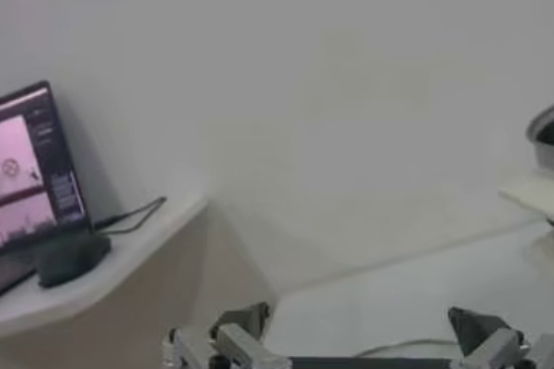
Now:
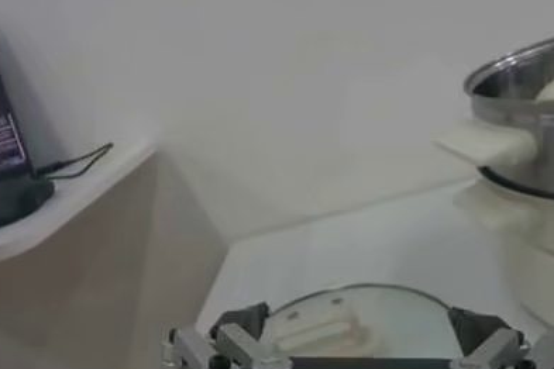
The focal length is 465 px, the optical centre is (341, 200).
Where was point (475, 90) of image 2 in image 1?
[538, 137]
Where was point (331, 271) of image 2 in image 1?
[387, 326]
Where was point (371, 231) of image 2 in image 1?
[426, 283]
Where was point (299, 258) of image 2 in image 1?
[352, 311]
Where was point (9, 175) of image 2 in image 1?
[68, 230]
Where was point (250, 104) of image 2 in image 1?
[299, 155]
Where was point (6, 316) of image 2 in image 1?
[60, 368]
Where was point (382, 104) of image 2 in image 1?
[433, 151]
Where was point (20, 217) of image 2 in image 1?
[79, 274]
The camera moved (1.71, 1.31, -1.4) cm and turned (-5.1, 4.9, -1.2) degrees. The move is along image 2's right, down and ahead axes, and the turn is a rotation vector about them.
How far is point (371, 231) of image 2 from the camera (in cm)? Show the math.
Same point in image 1: (426, 283)
Lens distortion: small
Without the rotation = (426, 283) rotated by (5.1, -4.9, 1.2) degrees = (383, 241)
Shift in x = 383 - 371 = 12 px
Pixels from centre = 383 - 341 = 42 px
Depth = (focal length * move right - pixels from centre * move ahead) / shift = (465 * 1.71 - 42 * (-1.4)) / 12 = (795.15 - (-58.8)) / 12 = 853.95 / 12 = 71.2 cm
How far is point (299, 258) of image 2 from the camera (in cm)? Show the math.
Same point in image 1: (352, 311)
Lens distortion: small
Without the rotation = (352, 311) rotated by (5.1, -4.9, 1.2) degrees = (310, 268)
Shift in x = 310 - 299 = 11 px
Pixels from centre = 310 - 341 = -31 px
Depth = (focal length * move right - pixels from centre * move ahead) / shift = (465 * 1.71 - (-31) * (-1.4)) / 11 = (795.15 - 43.4) / 11 = 751.75 / 11 = 68.3 cm
